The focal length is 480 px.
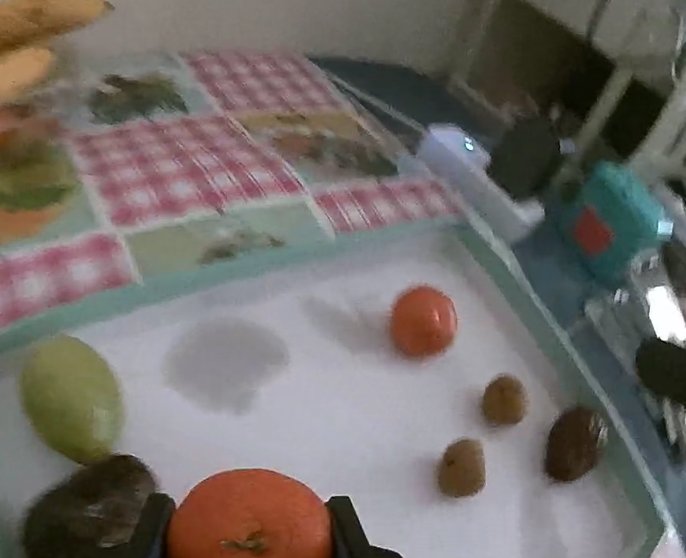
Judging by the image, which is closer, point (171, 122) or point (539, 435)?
point (539, 435)

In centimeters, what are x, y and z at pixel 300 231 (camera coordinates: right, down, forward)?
(-2.4, -2.9, 28.6)

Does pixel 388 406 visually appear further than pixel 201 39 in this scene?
No

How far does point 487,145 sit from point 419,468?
0.403 m

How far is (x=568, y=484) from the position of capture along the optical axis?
0.781 feet

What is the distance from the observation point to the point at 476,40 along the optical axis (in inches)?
23.26

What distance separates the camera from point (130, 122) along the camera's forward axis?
1.079 feet

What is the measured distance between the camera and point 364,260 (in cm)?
27.9

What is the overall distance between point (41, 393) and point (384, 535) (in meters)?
0.150

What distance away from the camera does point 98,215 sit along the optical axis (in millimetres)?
242

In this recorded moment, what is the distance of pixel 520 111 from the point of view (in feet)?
1.904

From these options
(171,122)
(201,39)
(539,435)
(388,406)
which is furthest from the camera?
(201,39)

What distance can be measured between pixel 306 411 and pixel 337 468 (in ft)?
0.096

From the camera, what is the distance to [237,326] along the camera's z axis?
0.746 feet

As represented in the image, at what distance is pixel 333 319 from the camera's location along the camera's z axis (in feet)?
0.826

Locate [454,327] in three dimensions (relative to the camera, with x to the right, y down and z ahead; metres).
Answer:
(0.058, 0.023, 0.246)

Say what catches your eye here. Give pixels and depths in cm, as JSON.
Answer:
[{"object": "green fruit", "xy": [70, 396], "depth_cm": 14.3}, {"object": "brown avocado", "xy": [575, 445], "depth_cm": 22.7}, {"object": "dark avocado", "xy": [89, 522], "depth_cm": 12.0}, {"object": "white mat", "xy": [353, 456], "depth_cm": 20.4}]

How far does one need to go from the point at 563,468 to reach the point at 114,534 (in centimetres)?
21.9
